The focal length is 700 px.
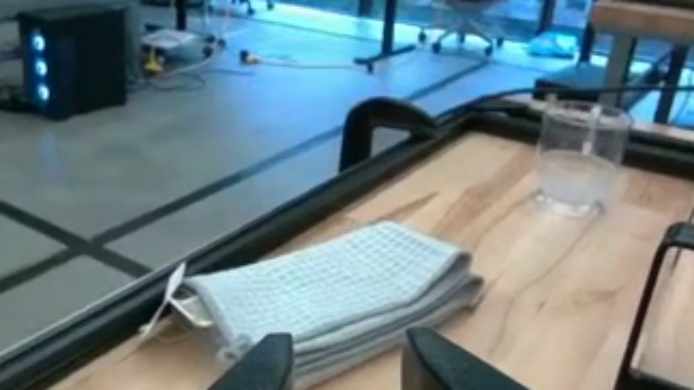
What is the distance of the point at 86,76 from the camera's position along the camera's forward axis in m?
3.405

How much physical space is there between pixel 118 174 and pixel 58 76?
0.808 metres

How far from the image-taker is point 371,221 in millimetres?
578

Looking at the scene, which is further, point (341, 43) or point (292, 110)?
point (341, 43)

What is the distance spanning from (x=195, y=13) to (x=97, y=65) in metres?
1.821

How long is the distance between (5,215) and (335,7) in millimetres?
3382

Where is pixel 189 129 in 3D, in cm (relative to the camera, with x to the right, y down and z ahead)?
(-78.0, -32.0, 339.2)

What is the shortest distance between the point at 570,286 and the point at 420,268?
124 mm

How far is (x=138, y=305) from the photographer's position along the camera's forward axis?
405 millimetres

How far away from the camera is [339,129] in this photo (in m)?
3.577

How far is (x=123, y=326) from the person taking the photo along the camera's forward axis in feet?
1.295

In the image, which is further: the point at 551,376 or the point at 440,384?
the point at 551,376

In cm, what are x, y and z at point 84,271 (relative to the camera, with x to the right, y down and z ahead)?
(-82.1, 23.7, 209.2)

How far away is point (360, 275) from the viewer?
17.64 inches

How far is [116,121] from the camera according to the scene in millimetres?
3445

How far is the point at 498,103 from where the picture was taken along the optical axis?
0.863m

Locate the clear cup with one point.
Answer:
(579, 155)

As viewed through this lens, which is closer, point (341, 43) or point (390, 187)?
point (390, 187)
